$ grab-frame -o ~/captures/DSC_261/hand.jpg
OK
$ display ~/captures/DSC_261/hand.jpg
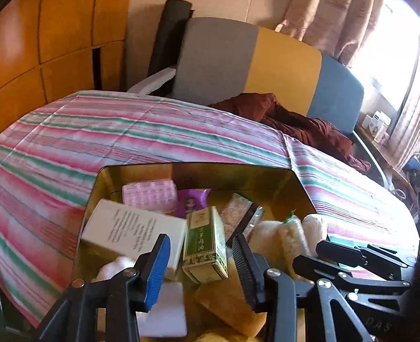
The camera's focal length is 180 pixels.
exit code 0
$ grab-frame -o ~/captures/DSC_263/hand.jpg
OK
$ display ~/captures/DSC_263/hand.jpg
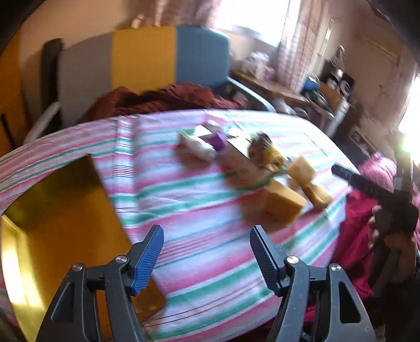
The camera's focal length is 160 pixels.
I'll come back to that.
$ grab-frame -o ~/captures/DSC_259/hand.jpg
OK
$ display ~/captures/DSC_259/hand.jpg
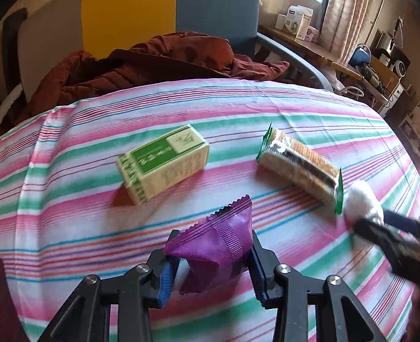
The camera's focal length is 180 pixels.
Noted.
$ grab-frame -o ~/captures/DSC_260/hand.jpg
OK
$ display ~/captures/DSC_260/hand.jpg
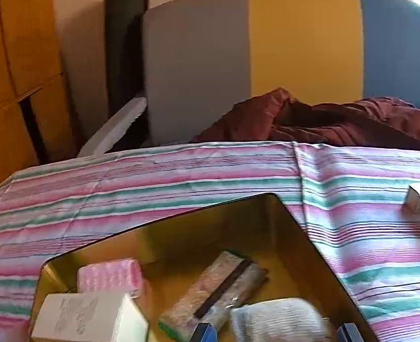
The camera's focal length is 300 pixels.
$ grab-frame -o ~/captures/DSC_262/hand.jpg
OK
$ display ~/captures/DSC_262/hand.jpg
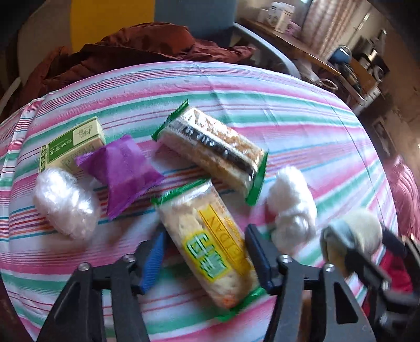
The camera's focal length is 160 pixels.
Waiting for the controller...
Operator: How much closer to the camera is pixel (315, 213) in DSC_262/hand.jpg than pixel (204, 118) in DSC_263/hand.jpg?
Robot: 31.5 cm.
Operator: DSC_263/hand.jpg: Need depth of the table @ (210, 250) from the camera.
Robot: 21.9 cm.
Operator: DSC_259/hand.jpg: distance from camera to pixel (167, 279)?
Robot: 7.1 cm.
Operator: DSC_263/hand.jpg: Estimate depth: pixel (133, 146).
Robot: 35.0 cm.
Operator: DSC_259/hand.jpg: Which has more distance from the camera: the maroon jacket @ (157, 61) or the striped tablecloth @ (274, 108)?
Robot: The maroon jacket.
